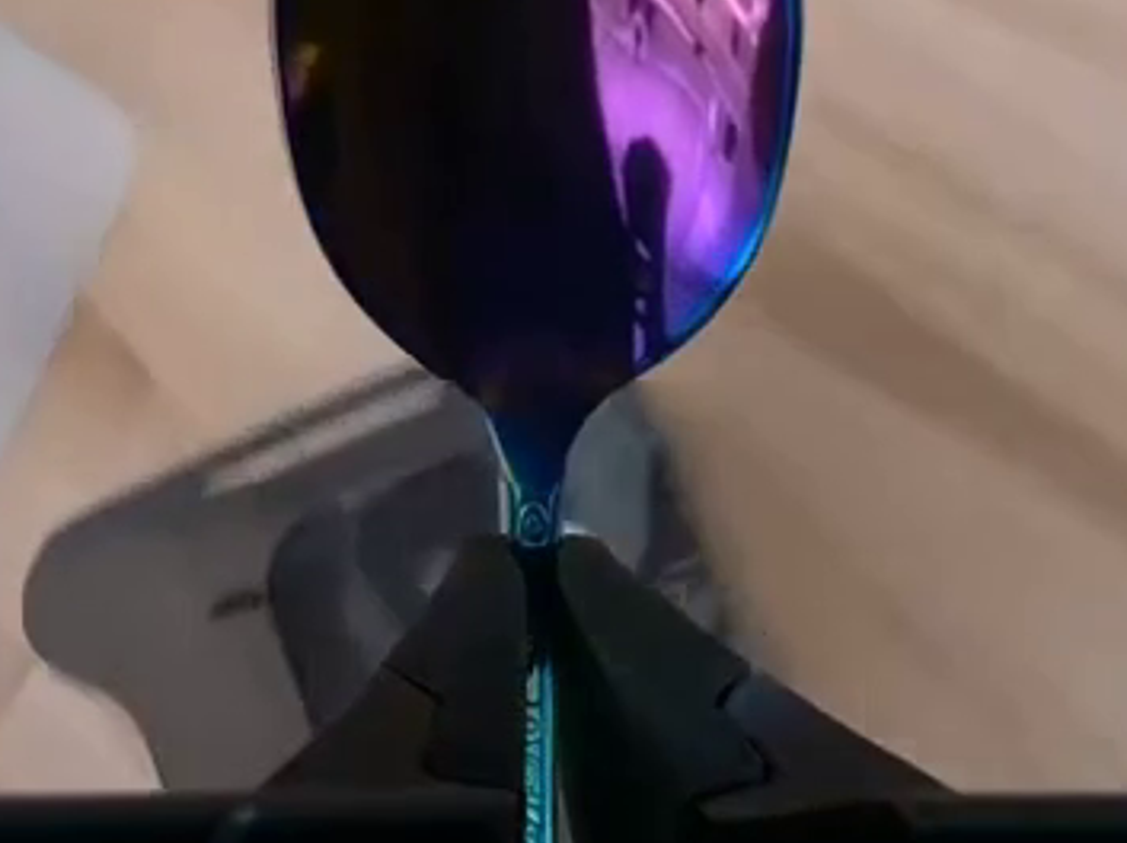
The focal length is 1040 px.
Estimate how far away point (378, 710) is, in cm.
6.8
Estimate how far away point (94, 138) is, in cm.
31.8
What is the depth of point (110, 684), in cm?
31.2
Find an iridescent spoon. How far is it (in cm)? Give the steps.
Location: (537, 30)
Opposite edges: (308, 205), (771, 205)
Apparent size = 771 − 308 = 463 px
Real size ≈ 4.5 cm
Depth = focal length × real size / apparent size = 1040 × 4.5 / 463 = 10.1 cm
